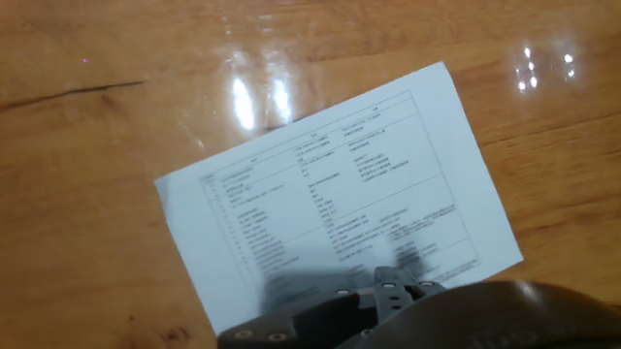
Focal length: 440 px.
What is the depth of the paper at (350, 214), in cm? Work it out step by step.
Real span ≈ 29.9 cm
Endpoints: (192, 278), (483, 161)
Apparent span = √((483 - 192)² + (278 - 161)²) = 314 px
Depth = focal length · real span / apparent span = 440 · 29.9 / 314 = 41.9 cm
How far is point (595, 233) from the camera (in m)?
0.445
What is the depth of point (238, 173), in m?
0.406
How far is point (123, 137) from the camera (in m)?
0.395
